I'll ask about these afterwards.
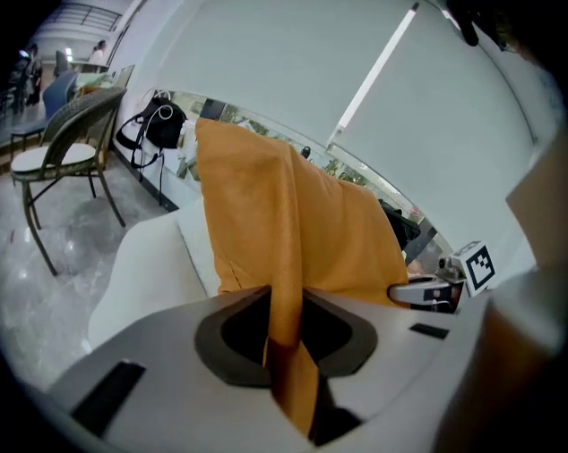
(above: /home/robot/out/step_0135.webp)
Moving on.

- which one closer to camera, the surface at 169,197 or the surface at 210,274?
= surface at 210,274
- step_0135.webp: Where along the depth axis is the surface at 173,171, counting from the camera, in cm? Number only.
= 60.1
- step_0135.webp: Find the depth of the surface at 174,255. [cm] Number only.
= 25.4
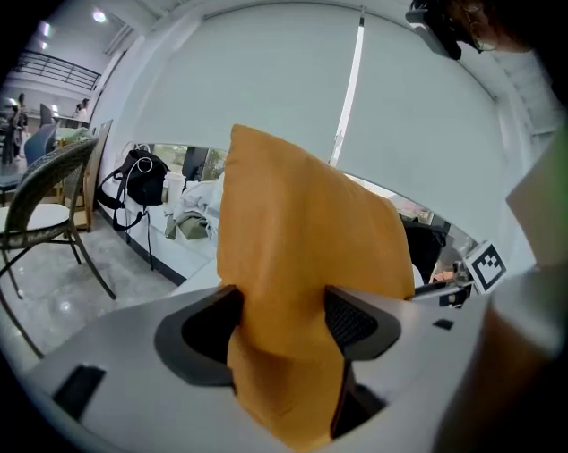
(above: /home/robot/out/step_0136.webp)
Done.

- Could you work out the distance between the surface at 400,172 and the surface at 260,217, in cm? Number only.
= 74.5
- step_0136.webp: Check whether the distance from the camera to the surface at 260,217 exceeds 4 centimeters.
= Yes
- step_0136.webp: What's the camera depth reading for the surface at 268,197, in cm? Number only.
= 8.9
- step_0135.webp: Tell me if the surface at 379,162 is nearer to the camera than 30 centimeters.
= No
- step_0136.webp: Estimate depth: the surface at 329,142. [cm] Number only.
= 52.9
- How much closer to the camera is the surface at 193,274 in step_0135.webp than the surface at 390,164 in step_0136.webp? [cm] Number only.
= 21.2
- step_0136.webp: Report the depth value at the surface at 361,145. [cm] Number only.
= 50.8
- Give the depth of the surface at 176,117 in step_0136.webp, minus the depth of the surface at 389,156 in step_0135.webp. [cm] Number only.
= 9.9
